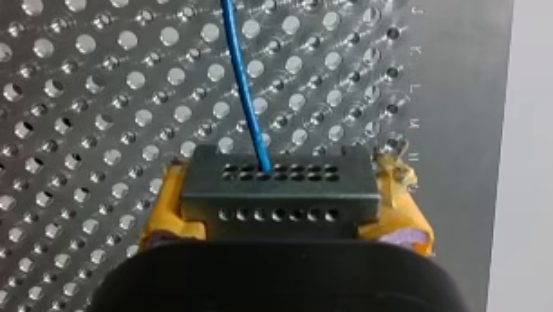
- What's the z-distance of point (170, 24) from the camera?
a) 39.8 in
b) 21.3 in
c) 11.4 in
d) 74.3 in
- c)
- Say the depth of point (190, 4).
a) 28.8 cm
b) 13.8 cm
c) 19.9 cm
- a)
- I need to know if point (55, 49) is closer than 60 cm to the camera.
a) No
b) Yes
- b)
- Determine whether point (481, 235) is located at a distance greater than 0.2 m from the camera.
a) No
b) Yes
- b)
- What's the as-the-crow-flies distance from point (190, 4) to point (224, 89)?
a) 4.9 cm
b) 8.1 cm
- a)
